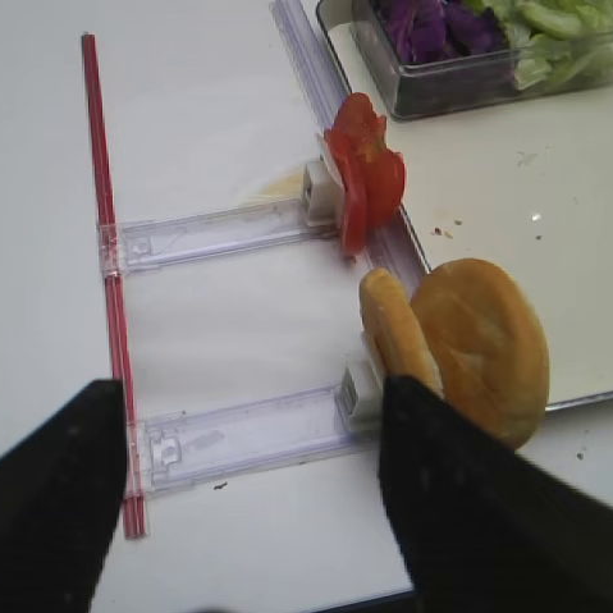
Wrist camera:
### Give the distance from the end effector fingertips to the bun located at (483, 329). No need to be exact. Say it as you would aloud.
nineteen centimetres

